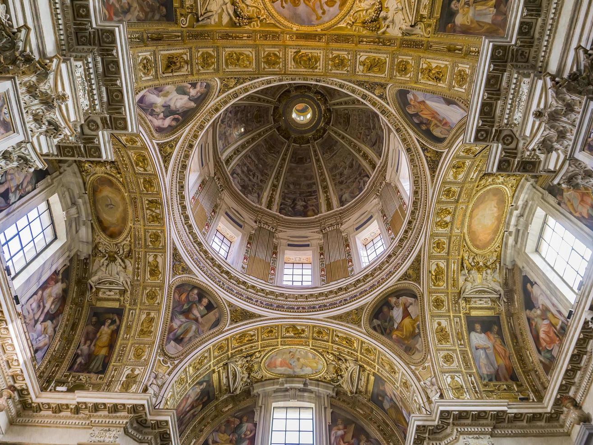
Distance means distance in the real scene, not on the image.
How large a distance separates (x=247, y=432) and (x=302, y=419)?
2.10 meters

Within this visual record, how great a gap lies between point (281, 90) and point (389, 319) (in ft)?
44.9

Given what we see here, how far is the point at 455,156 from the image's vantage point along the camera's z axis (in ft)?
47.8

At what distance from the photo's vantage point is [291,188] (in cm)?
2518

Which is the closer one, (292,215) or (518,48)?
(518,48)

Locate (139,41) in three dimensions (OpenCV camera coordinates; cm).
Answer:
(-393, -456, 1186)

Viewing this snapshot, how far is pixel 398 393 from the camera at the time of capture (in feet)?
52.5

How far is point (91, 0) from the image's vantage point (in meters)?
9.75

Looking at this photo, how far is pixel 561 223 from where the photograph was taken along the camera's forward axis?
13.4 meters

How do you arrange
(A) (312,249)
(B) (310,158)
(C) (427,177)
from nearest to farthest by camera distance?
1. (C) (427,177)
2. (A) (312,249)
3. (B) (310,158)

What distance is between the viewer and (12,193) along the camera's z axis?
12.8 metres

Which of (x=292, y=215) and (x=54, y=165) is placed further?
(x=292, y=215)

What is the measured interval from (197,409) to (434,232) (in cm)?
1071

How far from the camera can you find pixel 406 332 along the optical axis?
16410 mm

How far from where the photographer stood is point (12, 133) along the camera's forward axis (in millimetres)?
8550

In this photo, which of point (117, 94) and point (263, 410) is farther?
point (263, 410)

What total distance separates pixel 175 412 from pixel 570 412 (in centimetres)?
1121

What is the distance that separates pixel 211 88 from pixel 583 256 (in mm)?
11886

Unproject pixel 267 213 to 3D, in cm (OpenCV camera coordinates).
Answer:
(-140, -43, 2266)

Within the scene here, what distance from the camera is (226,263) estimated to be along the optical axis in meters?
18.0

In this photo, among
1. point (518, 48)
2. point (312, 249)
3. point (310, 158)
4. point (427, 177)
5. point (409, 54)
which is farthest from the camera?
point (310, 158)

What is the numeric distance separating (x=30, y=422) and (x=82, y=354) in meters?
2.60

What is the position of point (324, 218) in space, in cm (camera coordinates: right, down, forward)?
(138, -19, 2272)
